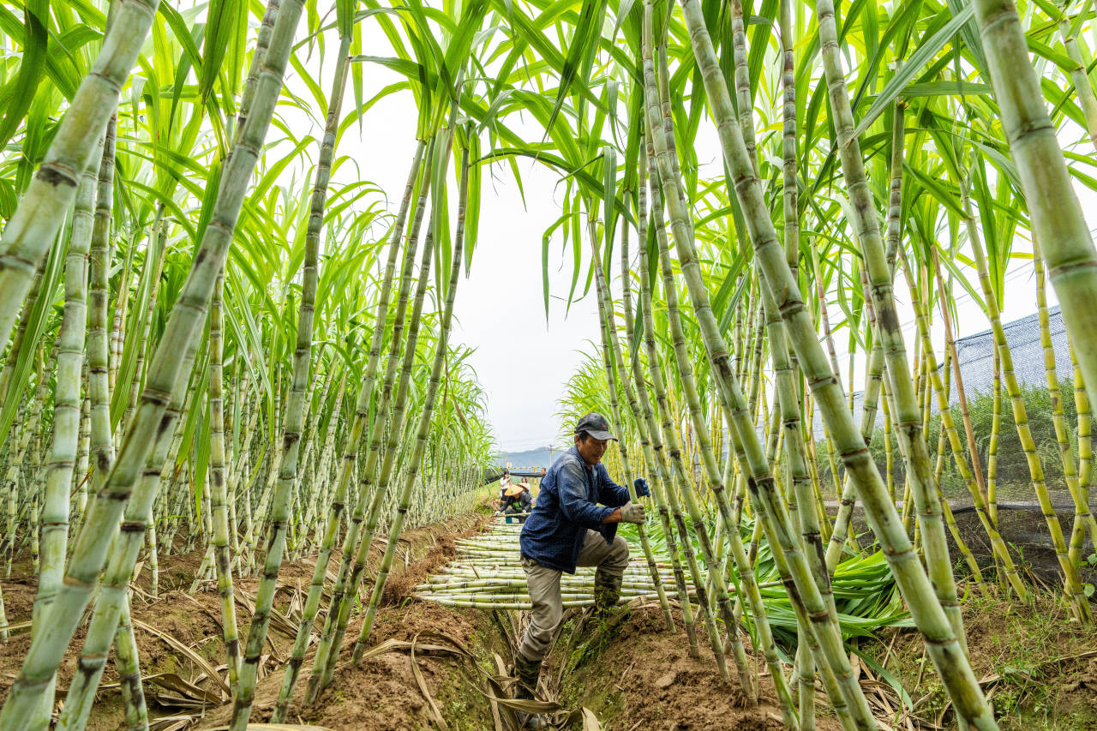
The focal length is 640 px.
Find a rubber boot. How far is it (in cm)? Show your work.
Pixel: (528, 692)
Edge pixels: (521, 653), (531, 730)
Span in pixels = sqrt((531 - 521)**2 + (730 - 653)**2) = 78 px
True span ~ 33.3 cm
Distance = focal length * true span / span in pixels = 640 * 33.3 / 78 = 273.2 cm
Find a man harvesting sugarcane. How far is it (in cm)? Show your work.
Pixel: (572, 542)
Edge pixels: (525, 727), (604, 417)
Span in pixels = sqrt((604 - 525)**2 + (727 - 417)**2) = 320 px
True span ~ 144.3 cm
Distance = focal length * true span / span in pixels = 640 * 144.3 / 320 = 288.6 cm
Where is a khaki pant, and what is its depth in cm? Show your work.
Pixel: (551, 590)
Edge pixels: (518, 651), (618, 536)
Span in pixels = sqrt((618 - 518)**2 + (651 - 536)**2) = 152 px
True span ~ 67.0 cm
Distance = focal length * true span / span in pixels = 640 * 67.0 / 152 = 282.1 cm
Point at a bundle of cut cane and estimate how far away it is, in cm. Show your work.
Pixel: (506, 575)
Edge pixels: (427, 578), (690, 586)
Span in pixels = sqrt((690 - 427)**2 + (586 - 578)**2) = 263 px
True span ~ 135.6 cm
Distance = focal length * true span / span in pixels = 640 * 135.6 / 263 = 330.0 cm
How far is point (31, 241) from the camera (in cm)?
81.8
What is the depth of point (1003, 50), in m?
0.787
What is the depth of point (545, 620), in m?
2.712
